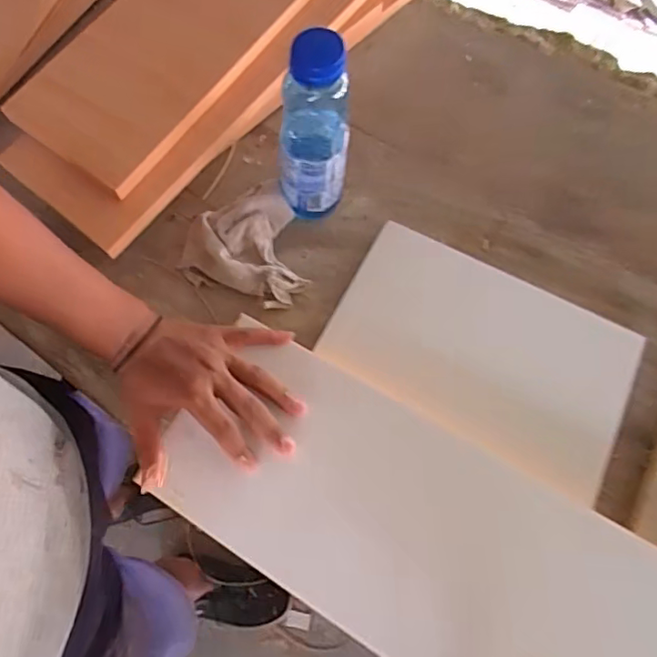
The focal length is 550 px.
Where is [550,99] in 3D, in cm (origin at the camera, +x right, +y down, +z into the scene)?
(24.0, -25.8, 61.8)

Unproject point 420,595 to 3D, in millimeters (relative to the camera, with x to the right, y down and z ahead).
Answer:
(61, 190, 447)

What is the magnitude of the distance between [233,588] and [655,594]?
0.86m

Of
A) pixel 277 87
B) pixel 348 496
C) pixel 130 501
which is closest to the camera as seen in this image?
pixel 348 496

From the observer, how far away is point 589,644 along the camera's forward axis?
0.44 meters

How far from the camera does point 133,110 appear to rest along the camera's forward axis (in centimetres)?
48.6

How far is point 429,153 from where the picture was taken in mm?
602

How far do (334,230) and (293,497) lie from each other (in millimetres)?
259

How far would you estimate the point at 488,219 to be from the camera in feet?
1.90

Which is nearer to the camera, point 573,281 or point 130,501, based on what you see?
point 573,281

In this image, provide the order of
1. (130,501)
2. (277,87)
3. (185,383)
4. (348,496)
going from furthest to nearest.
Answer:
(130,501)
(277,87)
(348,496)
(185,383)

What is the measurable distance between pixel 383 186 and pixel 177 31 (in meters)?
0.28

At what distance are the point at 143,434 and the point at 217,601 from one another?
0.82 m

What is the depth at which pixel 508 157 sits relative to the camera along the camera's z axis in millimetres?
606

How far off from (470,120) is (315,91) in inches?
11.58

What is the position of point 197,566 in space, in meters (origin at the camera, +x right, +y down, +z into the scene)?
(-0.267, 0.456, 1.123)

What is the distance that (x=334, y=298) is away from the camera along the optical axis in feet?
1.75

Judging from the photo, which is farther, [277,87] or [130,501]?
[130,501]

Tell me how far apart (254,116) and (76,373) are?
317mm

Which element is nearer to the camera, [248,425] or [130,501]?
[248,425]

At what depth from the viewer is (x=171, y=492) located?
1.421 feet

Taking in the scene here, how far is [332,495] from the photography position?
468 mm

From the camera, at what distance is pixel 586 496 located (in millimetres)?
473
